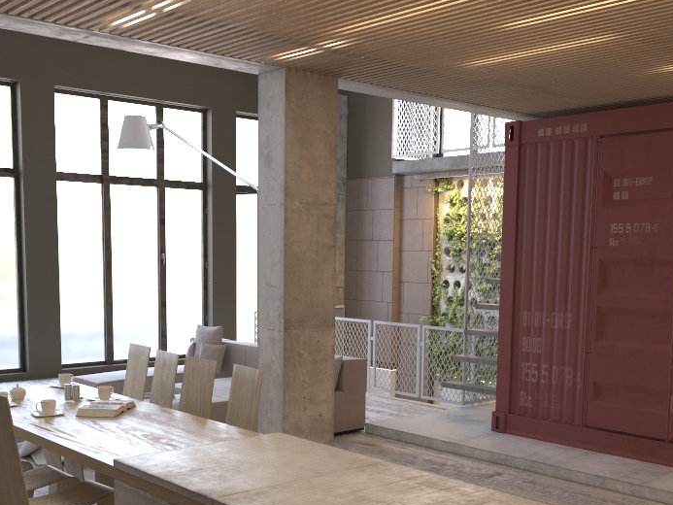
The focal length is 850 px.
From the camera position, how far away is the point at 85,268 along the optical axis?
43.2 feet

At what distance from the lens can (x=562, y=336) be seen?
8.09m

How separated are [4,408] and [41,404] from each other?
3.65ft

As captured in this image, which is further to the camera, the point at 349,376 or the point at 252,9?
the point at 349,376

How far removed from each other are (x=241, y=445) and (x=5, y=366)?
913 centimetres

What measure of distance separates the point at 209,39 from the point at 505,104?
3.28 metres

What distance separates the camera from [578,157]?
26.4 feet

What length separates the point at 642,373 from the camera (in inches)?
293

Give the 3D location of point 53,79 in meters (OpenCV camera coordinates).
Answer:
(-4.09, -2.48, 12.67)

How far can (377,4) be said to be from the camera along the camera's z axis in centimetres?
488

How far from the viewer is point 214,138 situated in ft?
47.6

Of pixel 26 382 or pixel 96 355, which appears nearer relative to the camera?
pixel 26 382

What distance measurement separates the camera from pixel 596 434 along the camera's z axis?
7.76 m

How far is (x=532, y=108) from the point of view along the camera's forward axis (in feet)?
26.7

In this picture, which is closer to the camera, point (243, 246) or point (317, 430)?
point (317, 430)

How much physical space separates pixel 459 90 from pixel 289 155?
1709mm

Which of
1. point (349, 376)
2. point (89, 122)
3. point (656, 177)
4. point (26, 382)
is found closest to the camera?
point (656, 177)

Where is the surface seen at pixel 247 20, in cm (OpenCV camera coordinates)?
(-53, -135, 521)

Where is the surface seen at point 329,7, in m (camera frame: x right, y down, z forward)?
(-0.04, -1.35, 4.96)

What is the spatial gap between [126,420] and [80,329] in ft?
27.6

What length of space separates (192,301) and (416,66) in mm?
8863

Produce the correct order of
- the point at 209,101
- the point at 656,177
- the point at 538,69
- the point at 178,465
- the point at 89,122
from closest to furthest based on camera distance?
the point at 178,465 < the point at 538,69 < the point at 656,177 < the point at 89,122 < the point at 209,101

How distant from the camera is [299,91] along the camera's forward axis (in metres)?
6.58
